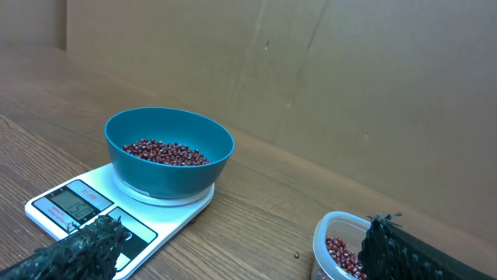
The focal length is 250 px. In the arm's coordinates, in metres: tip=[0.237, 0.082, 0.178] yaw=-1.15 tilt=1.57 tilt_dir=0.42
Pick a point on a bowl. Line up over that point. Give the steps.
Bowl: pixel (169, 124)
Where the gripper would land: below the picture
Gap right in the picture ≈ -0.099 m
Gap up in the picture ≈ 0.312 m
Picture right, in the arm's axes = (cos(yaw), sin(yaw)) = (cos(-1.15), sin(-1.15)) = (0.408, -0.913)
Picture up, in the arm's axes = (-sin(yaw), cos(yaw)) = (0.913, 0.408)
Move = gap right × picture right + gap up × picture up = -0.099 × (0.408, -0.913) + 0.312 × (0.913, 0.408) = (0.244, 0.218) m
Goal = tip + move = (0.237, 0.082) + (0.244, 0.218) = (0.481, 0.300) m
Distance to move = √(0.244² + 0.218²) = 0.327 m
Lined up before the move (within 0.02 m)? 0.327 ≥ 0.02, so no
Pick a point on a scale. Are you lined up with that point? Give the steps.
Scale: pixel (95, 194)
Where the gripper would land: below the picture
Gap right in the picture ≈ -0.147 m
Gap up in the picture ≈ 0.182 m
Picture right, in the arm's axes = (cos(yaw), sin(yaw)) = (cos(-1.15), sin(-1.15)) = (0.408, -0.913)
Picture up, in the arm's axes = (-sin(yaw), cos(yaw)) = (0.913, 0.408)
Move = gap right × picture right + gap up × picture up = -0.147 × (0.408, -0.913) + 0.182 × (0.913, 0.408) = (0.106, 0.208) m
Goal = tip + move = (0.237, 0.082) + (0.106, 0.208) = (0.343, 0.290) m
Distance to move = √(0.106² + 0.208²) = 0.233 m
Lined up (within 0.02 m)? 0.233 ≥ 0.02, so no
